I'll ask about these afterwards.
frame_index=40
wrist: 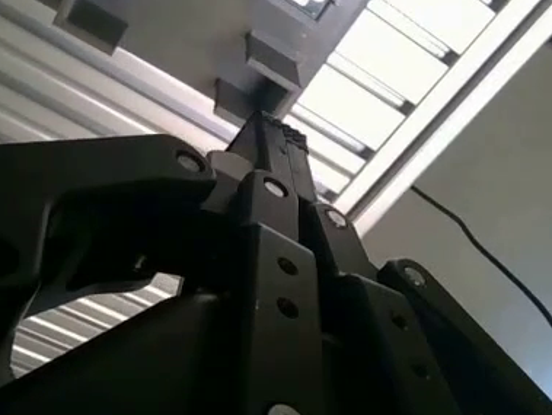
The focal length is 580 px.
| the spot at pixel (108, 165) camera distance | 9.3 centimetres. |
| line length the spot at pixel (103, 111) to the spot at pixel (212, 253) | 27.4 centimetres. |
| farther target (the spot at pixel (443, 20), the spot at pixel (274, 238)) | The spot at pixel (443, 20). |
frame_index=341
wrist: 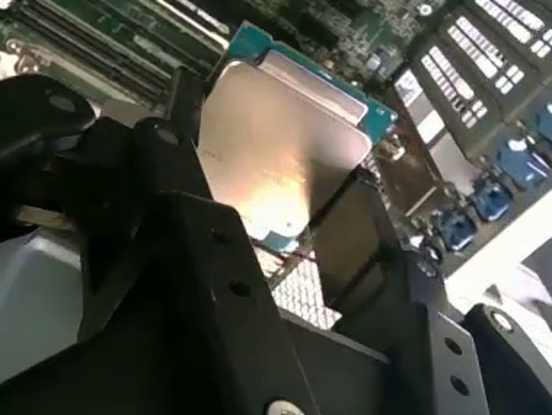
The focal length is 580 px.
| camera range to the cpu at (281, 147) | 14.6 centimetres. |
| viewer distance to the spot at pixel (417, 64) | 32.5 centimetres. |
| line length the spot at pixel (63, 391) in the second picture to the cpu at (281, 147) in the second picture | 9.3 centimetres. |
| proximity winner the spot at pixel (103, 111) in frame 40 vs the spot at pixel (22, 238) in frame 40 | The spot at pixel (22, 238) in frame 40. |
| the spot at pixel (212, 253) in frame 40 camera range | 10.6 centimetres. |
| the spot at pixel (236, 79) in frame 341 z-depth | 13.1 centimetres. |
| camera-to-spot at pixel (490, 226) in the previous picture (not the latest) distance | 148.4 centimetres. |
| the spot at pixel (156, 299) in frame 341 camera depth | 8.3 centimetres. |
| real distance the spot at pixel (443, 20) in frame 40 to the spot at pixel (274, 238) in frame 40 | 27.9 centimetres. |
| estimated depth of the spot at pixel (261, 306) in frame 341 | 7.8 centimetres. |
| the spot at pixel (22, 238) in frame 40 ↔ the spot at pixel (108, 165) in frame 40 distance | 2.4 centimetres. |
